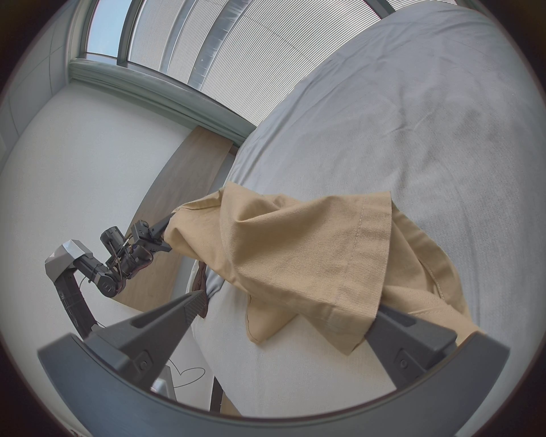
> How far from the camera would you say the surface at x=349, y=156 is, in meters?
The surface at x=349, y=156 is at a depth of 0.196 meters.
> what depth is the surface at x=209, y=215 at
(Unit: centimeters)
The camera is separated from the surface at x=209, y=215 by 26.1 centimeters.
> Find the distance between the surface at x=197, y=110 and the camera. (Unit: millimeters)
The depth of the surface at x=197, y=110 is 989 millimeters.
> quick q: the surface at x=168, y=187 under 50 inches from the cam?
yep
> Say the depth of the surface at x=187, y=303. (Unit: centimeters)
Seen from the camera, the surface at x=187, y=303 lies at a depth of 7.1 centimeters.
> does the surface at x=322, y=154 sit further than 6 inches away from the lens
yep
